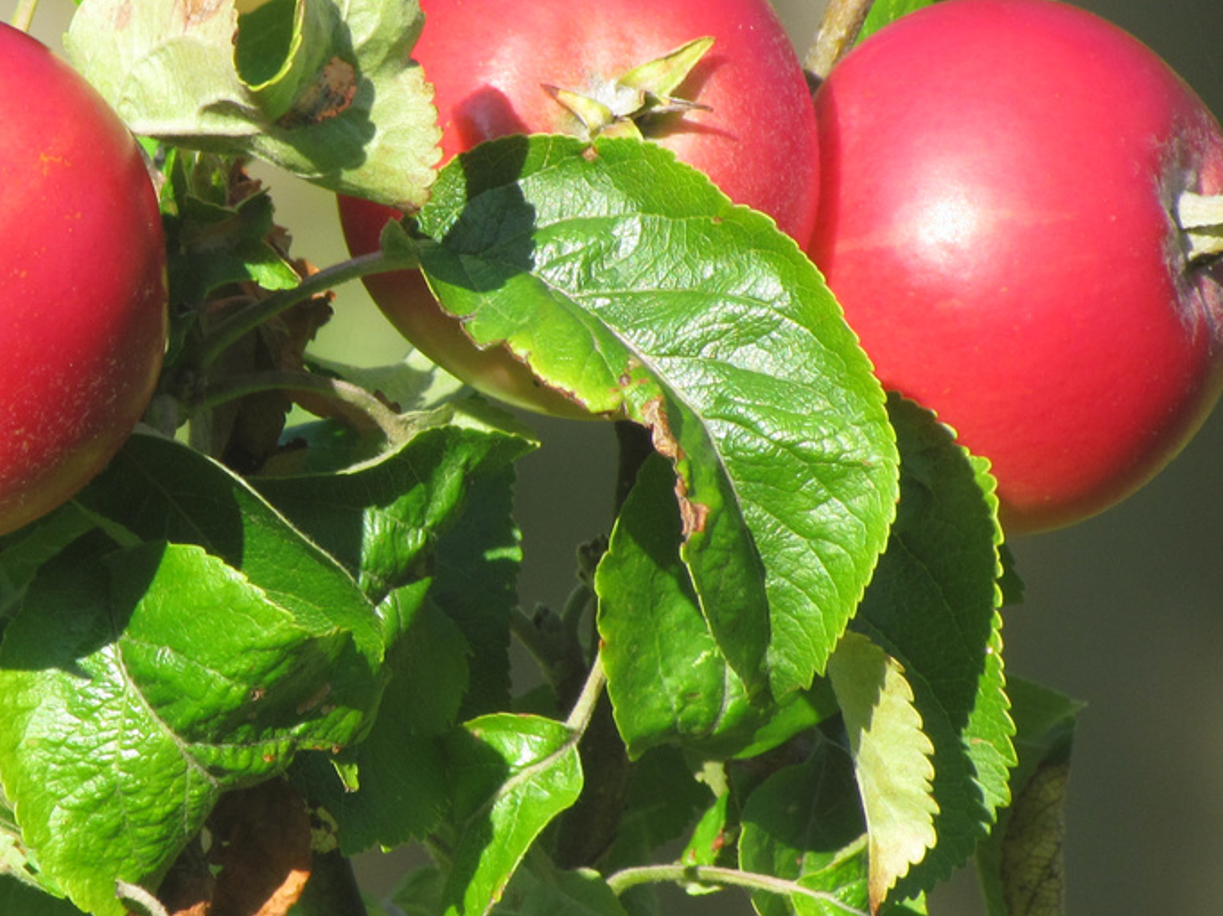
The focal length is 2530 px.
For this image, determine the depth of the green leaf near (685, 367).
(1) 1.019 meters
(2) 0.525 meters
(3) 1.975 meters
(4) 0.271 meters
(4) 0.271 meters
